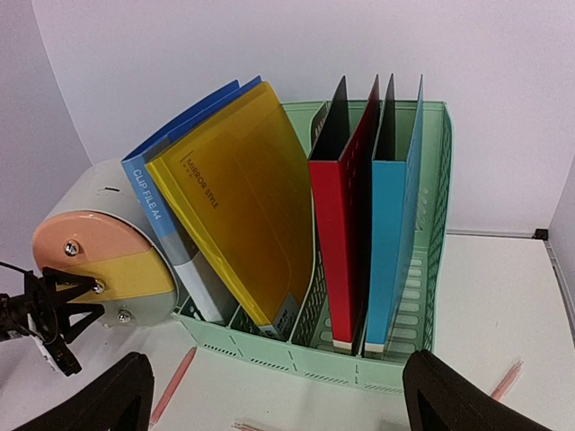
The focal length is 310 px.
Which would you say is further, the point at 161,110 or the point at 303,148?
the point at 161,110

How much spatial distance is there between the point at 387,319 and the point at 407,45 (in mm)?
386

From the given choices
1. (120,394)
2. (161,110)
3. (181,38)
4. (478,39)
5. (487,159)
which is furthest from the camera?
(161,110)

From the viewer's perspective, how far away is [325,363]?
0.32 meters

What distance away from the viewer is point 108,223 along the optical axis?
13.26 inches

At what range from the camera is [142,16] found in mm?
476

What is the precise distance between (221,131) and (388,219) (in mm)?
196

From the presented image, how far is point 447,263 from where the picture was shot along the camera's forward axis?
476 mm

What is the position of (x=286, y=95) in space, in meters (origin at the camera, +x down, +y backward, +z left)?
(-0.209, -0.508, -0.009)

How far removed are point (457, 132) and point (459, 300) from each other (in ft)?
0.90

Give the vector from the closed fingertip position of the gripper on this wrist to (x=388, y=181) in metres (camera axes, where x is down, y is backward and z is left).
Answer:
(-0.073, -0.083, -0.065)

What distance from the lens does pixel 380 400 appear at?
328mm

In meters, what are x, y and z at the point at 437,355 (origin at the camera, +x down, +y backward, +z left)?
(0.190, -0.356, -0.214)

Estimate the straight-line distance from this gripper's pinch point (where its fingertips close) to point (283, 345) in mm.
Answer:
255

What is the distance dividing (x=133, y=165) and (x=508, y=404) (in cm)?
50.4

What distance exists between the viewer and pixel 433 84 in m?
0.41

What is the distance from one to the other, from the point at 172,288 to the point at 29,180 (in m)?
0.56

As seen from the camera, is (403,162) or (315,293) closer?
(403,162)

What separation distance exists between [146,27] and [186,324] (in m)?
0.55

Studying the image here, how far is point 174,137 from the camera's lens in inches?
10.65

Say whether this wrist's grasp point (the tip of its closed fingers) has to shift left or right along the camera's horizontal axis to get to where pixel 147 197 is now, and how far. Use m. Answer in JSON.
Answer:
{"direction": "left", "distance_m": 0.118}

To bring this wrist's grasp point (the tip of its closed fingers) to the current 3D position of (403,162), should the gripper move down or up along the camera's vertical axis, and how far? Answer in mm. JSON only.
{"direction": "up", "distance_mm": 83}

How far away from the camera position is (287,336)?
0.36 m

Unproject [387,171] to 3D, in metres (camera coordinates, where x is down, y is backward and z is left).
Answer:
(-0.026, -0.172, -0.062)

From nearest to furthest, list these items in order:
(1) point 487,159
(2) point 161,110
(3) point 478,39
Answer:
(3) point 478,39 → (1) point 487,159 → (2) point 161,110

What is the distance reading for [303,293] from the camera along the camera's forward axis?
0.41 m

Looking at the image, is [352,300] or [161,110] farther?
[161,110]
